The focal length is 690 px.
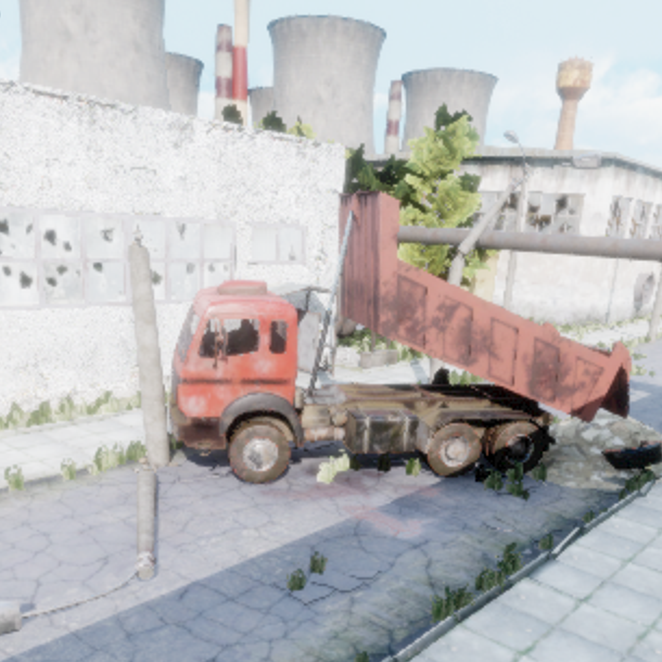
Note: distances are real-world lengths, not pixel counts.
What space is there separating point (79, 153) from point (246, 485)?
1030cm

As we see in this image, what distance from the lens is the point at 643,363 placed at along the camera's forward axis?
1302 inches

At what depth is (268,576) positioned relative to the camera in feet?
33.6

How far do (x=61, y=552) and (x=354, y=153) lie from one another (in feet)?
94.9

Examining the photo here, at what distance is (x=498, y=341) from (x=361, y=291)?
308 centimetres

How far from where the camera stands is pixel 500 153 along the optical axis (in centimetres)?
4688

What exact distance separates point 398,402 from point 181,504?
5283mm

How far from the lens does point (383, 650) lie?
8442mm

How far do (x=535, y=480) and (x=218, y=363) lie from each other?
7.63 meters

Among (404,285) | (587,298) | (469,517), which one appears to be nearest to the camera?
(469,517)

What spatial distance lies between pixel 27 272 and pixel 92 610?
22.8m

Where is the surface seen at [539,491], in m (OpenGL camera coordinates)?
(4.55, -3.54, -14.80)

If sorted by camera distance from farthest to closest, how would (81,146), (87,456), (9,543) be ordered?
(81,146)
(87,456)
(9,543)

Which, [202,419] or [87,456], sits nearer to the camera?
[202,419]

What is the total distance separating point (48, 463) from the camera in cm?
1472

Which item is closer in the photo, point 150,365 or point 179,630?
point 179,630

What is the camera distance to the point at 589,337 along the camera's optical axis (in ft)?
136

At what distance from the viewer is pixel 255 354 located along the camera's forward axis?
13.7 metres

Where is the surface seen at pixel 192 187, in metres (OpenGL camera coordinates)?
(-4.16, 4.06, -21.97)

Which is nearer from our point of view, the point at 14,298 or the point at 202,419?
the point at 202,419

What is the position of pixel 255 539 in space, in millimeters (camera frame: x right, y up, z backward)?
(-1323, -3620, -11552)

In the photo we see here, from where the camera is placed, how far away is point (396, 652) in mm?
8416

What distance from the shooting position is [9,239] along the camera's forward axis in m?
36.2
